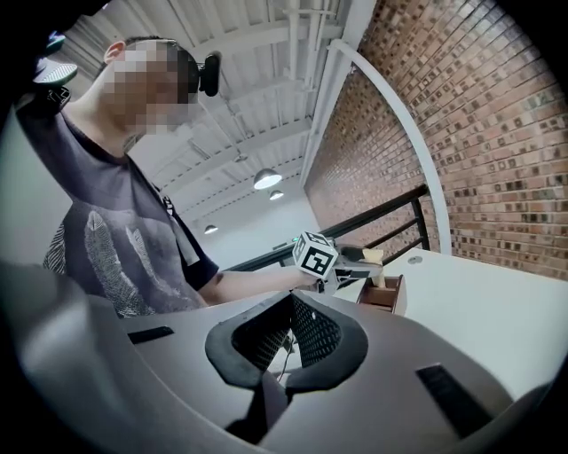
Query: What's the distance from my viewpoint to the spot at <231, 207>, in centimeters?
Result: 472.5 cm.
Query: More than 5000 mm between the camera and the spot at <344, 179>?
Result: No.
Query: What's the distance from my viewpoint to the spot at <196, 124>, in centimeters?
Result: 120.4 cm.
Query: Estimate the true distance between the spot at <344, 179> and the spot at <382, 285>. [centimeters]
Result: 221.0 cm.
